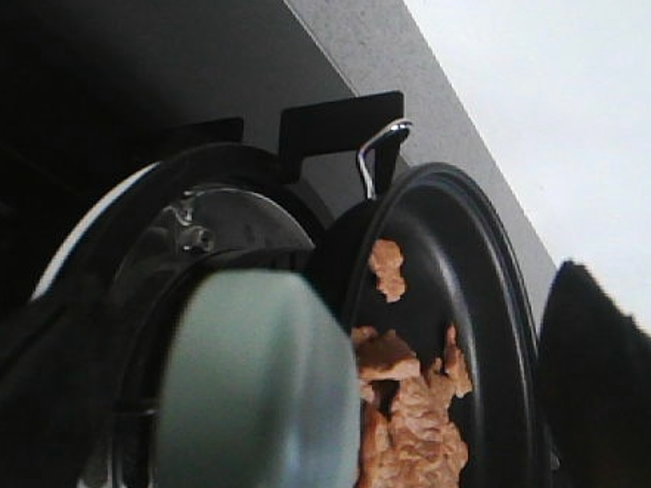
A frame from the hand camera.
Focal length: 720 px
closest between the spot at (197,475) and the spot at (50,204) = The spot at (197,475).
lens-to-spot at (259,434) distance = 9.5 cm.
more distant: the spot at (371,361) or the spot at (611,98) = The spot at (611,98).
depth to the spot at (99,199) = 21.6 cm.
Euclidean distance the spot at (259,434) to the spot at (164,297) = 10.5 cm.
estimated 3D distance, the spot at (371,361) to the spot at (611,98) = 35.9 cm.
the spot at (197,475) ↔ the spot at (50,204) distance = 12.6 cm.
estimated depth of the spot at (164,297) = 19.3 cm.
